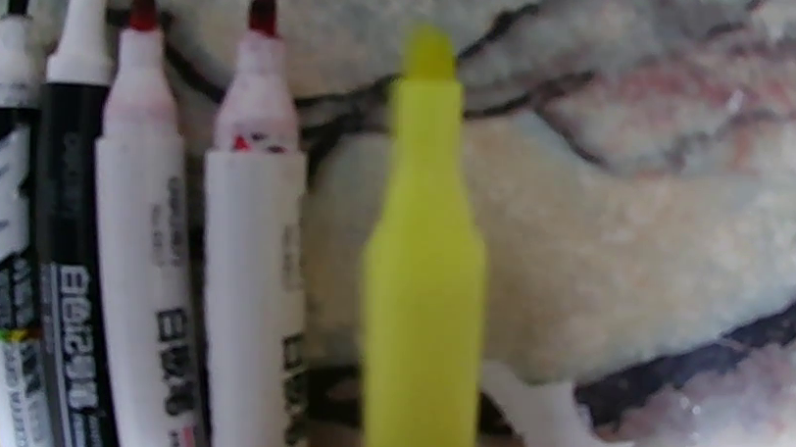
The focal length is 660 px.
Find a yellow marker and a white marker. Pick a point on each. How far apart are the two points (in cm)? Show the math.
Yellow marker: pixel (424, 250), depth ≈ 8.4 cm
White marker: pixel (142, 194), depth ≈ 9.6 cm
Difference in the image plane ≈ 4.4 cm
Depth difference = 9.6 − 8.4 = 1.2 cm
Distance = √(difference in the image plane² + depth difference²) = √(4.4² + 1.2²) = 4.6 cm
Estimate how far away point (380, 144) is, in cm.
10.2
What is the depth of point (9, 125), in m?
0.101
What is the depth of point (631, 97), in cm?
9.5
